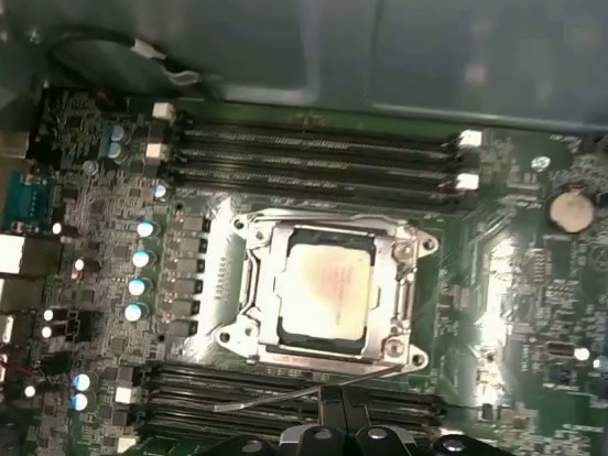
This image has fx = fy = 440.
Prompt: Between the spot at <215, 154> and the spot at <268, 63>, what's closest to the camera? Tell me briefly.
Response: The spot at <268, 63>.

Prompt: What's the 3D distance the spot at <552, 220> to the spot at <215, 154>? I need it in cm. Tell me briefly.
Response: My estimate is 17.2 cm.

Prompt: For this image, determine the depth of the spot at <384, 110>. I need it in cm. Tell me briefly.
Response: Around 22.1 cm.

